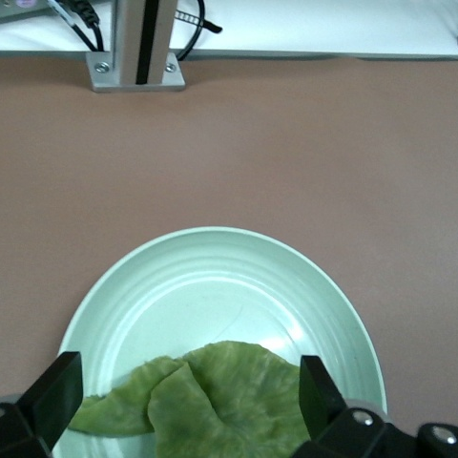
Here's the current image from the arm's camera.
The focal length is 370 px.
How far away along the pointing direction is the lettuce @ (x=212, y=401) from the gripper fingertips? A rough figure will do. 0.05 metres
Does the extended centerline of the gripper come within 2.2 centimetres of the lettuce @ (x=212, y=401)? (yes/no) no
